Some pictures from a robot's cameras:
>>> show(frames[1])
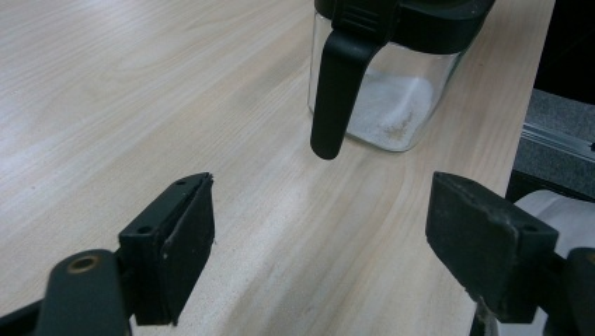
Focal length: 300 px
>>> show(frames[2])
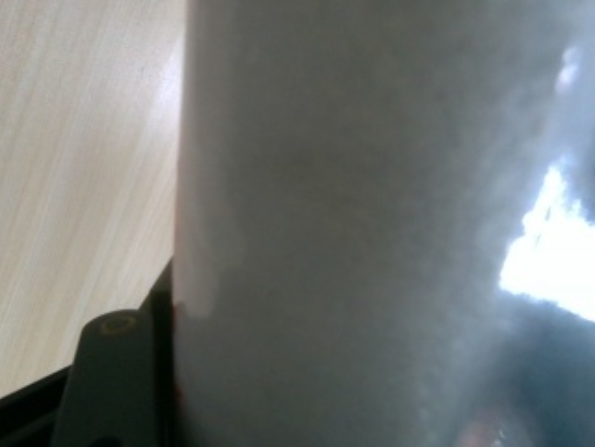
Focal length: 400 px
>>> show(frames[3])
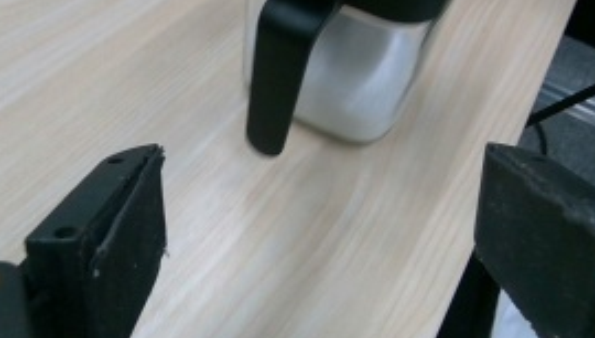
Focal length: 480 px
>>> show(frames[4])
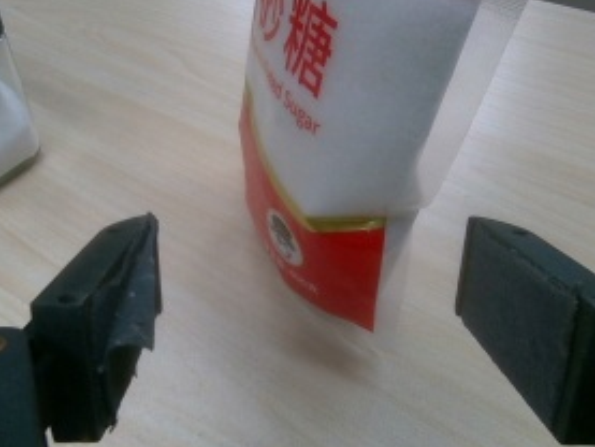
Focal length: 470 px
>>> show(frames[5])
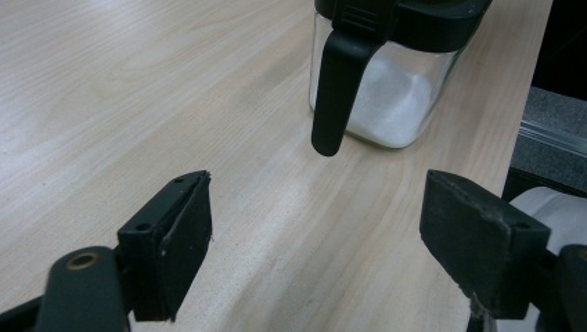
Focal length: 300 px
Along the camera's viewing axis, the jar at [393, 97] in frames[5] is 15.5 cm out.
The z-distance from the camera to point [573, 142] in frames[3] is 99.3 cm.
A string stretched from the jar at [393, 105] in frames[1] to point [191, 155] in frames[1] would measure 11.6 cm.
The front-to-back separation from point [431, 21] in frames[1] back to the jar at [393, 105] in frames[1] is 4.2 cm.
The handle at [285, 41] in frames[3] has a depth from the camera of 14.1 cm.
